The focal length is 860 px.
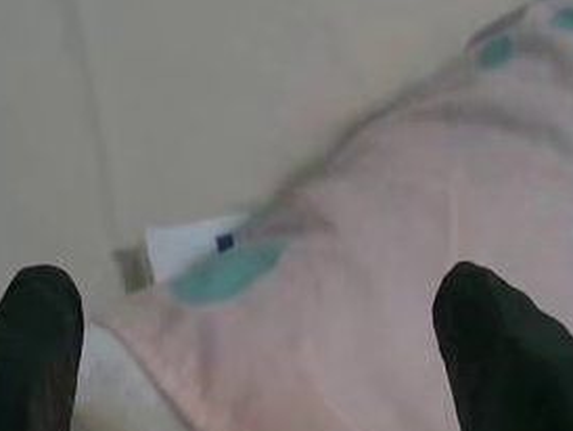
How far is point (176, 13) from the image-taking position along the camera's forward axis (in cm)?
48.8

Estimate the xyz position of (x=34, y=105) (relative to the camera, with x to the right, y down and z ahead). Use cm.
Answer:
(-13.5, -5.9, 44.5)

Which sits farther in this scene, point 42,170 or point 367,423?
point 42,170

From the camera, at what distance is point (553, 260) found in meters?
0.257

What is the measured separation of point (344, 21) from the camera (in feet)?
1.631

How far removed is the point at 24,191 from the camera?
420 mm

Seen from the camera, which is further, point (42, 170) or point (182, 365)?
point (42, 170)

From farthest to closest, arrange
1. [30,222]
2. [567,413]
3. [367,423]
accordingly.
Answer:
[30,222] → [367,423] → [567,413]

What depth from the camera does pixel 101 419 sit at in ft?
0.786

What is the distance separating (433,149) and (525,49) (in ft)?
0.207

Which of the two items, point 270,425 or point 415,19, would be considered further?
point 415,19

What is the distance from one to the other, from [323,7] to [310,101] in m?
0.071

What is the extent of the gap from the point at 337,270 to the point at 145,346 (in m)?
0.060

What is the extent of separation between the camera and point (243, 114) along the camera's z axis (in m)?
0.456

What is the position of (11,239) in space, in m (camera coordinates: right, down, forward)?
(-0.134, 0.012, 0.407)

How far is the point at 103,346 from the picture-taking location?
0.792 feet

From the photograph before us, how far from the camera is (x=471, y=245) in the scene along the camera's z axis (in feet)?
0.854

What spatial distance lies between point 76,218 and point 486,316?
0.341m

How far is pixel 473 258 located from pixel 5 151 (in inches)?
10.54

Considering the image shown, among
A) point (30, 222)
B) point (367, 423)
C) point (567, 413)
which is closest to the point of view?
point (567, 413)

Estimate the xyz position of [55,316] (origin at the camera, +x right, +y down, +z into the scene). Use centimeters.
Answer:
(-2.6, 1.1, 9.3)

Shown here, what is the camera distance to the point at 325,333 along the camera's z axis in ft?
0.787

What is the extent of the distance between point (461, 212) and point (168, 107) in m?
0.226
